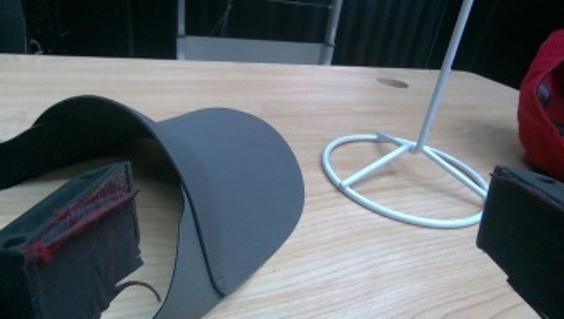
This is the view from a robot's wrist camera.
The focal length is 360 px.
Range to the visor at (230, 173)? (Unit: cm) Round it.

22

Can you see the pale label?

no

